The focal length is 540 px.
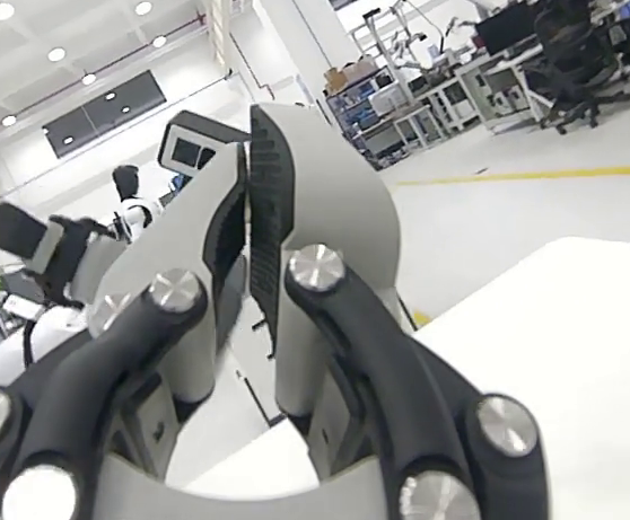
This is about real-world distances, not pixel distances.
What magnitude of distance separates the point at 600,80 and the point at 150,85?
13.948 ft

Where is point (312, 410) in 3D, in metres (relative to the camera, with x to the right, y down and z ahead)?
(0.000, 0.025, 0.097)

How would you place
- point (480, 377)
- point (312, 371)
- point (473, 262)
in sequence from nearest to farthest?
point (312, 371), point (480, 377), point (473, 262)

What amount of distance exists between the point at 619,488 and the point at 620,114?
4336 millimetres

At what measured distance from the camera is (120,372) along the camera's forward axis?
0.252 ft

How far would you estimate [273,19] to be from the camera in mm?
5241

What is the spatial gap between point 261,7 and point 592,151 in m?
3.328

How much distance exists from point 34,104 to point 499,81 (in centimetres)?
496.0

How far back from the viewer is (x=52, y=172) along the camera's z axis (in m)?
5.580

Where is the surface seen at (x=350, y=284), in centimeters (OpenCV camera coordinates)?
(0.6, 0.4, 9.2)

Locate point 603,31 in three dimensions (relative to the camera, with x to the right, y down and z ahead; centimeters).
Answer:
(224.4, -174.8, 420.0)

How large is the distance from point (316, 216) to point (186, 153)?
248mm

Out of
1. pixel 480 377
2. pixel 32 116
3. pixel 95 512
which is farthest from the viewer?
pixel 32 116

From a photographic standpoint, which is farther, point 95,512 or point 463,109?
point 463,109

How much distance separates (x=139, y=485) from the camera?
0.065 metres

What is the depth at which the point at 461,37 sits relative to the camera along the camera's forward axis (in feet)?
19.895

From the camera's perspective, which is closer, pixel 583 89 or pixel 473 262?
pixel 473 262

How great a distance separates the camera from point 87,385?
2.88 inches

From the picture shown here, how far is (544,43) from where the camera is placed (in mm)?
4222

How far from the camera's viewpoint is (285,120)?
112 mm

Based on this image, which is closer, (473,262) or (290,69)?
(473,262)

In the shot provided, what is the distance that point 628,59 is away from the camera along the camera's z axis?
4311mm

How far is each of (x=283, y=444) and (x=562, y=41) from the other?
441.8 centimetres
